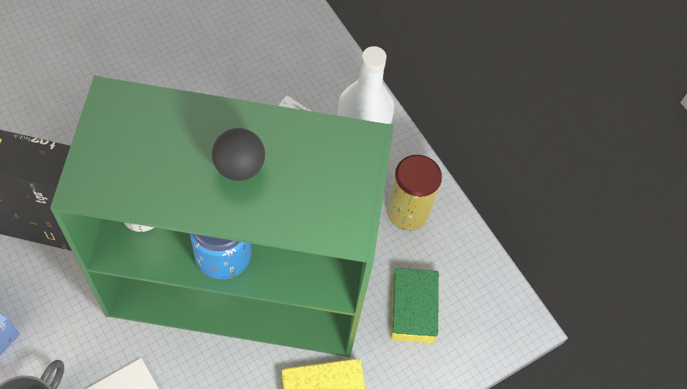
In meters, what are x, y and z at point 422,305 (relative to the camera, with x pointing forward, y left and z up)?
(1.283, -0.110, -0.154)

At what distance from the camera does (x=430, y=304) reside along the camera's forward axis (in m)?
1.285

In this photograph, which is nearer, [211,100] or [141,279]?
[211,100]

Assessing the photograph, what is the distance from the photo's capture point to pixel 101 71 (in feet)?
4.802

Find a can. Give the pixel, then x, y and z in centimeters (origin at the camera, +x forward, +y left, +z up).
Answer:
(413,192), at (126.6, -9.7, 0.3)

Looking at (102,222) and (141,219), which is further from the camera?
(102,222)

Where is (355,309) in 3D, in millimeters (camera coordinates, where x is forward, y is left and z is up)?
(1125, -14, -140)

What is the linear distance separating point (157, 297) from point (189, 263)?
0.183 meters

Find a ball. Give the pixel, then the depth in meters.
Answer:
[238, 154], 0.954 meters

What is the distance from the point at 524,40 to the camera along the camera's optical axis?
101.47 inches

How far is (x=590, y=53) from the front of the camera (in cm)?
257.2

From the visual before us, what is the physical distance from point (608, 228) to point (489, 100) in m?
0.465

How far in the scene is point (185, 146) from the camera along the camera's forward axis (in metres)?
1.015

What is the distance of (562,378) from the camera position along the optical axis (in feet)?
7.050

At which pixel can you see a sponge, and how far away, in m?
[415, 305], 1.282 m

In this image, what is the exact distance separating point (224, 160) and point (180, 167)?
71 millimetres

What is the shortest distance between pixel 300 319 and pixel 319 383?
0.106m

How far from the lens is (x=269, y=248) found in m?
1.153

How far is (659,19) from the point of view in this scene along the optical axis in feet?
8.672

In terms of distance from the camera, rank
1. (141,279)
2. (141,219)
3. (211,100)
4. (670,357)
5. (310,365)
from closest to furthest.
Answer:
1. (141,219)
2. (211,100)
3. (141,279)
4. (310,365)
5. (670,357)
